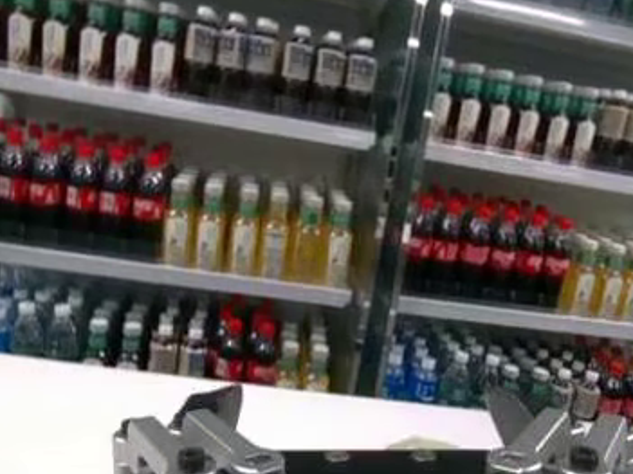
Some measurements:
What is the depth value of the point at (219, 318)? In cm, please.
Roughly 145.8 cm.

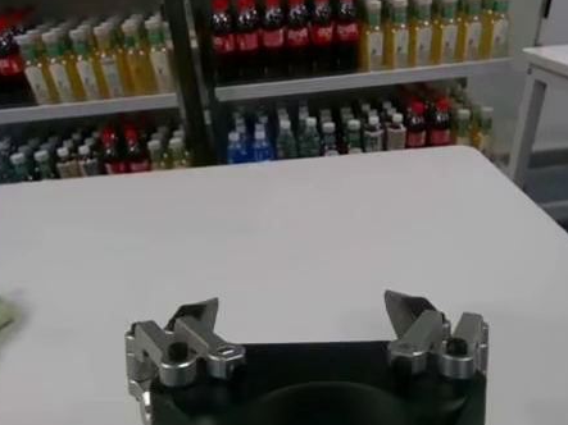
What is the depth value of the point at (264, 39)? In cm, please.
Roughly 123.1 cm.

